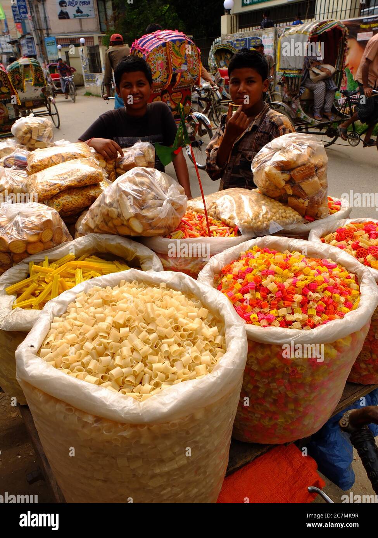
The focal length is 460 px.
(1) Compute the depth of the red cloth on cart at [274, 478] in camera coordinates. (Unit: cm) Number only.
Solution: 122
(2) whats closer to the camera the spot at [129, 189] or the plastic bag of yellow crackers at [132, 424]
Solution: plastic bag of yellow crackers at [132, 424]
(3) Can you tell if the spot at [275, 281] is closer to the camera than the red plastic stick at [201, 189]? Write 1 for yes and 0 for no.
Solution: 1
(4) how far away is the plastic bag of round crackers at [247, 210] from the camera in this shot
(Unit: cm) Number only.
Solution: 149
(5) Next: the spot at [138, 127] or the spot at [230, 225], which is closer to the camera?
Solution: spot at [230, 225]
